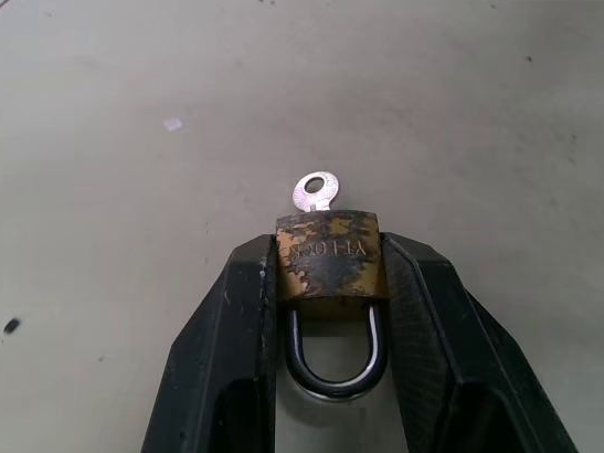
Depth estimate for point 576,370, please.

8.6 cm

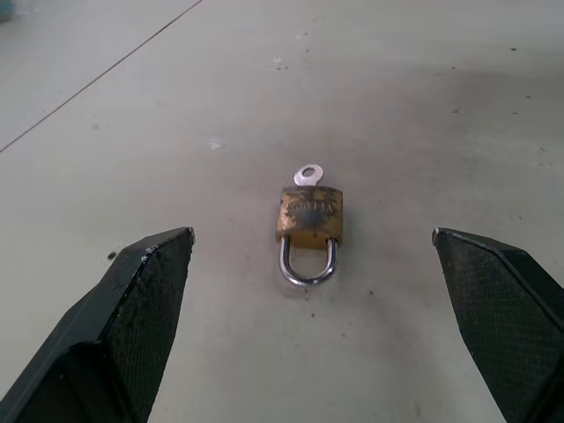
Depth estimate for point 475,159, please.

15.3 cm

